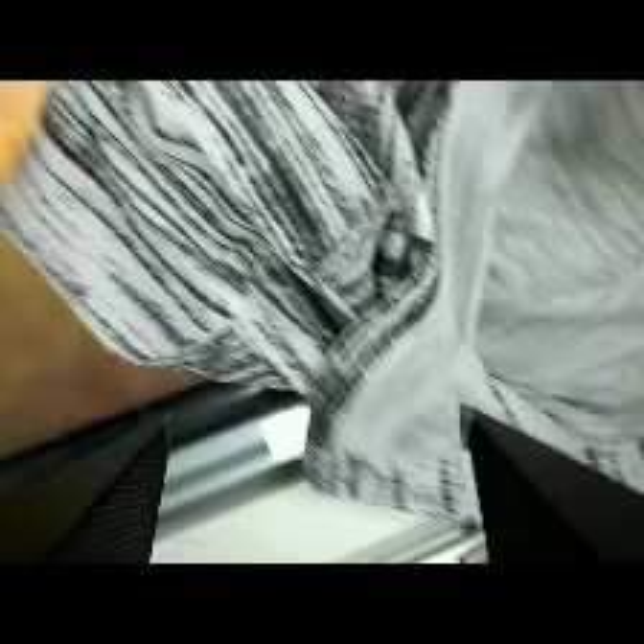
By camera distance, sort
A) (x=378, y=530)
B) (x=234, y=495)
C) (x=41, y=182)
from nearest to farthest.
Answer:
(x=234, y=495) < (x=41, y=182) < (x=378, y=530)

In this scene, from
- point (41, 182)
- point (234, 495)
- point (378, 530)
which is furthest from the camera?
point (378, 530)

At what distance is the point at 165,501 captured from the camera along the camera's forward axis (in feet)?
0.395

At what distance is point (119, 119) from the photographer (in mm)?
293

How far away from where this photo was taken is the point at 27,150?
30.7 centimetres

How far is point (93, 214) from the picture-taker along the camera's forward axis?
314 mm

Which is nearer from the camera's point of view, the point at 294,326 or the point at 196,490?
the point at 196,490

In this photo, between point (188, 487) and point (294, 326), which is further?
point (294, 326)

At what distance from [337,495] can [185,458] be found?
29.5 centimetres

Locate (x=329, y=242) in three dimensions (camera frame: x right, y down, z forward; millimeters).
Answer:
(14, -43, 328)

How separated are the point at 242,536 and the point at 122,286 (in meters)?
0.238

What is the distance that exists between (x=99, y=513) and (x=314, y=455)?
0.308m

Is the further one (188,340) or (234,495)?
(188,340)

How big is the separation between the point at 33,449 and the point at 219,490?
0.270 m

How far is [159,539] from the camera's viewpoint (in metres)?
0.115

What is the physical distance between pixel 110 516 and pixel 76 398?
10.45 inches

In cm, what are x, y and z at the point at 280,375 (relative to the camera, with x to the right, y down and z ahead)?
(-1.0, 2.2, 35.6)

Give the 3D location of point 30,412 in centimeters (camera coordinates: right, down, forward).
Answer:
(-13.8, 4.1, 35.4)

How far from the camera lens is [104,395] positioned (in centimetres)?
36.2

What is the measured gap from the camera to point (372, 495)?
42.5cm

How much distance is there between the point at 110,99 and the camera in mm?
292

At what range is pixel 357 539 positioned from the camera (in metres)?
0.439

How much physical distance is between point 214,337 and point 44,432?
106 millimetres
